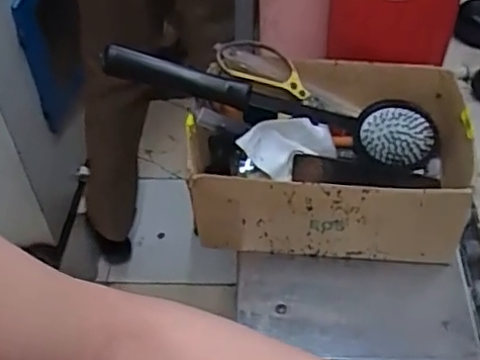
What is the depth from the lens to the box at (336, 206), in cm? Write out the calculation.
Edges: (186, 161), (475, 161)
Physical span across the line of sight: about 30.9 cm
Span in pixels = 475 - 186 = 289 px
Focal length: about 600 px
Distance = focal length * physical span / span in pixels = 600 * 30.9 / 289 = 64.2 cm
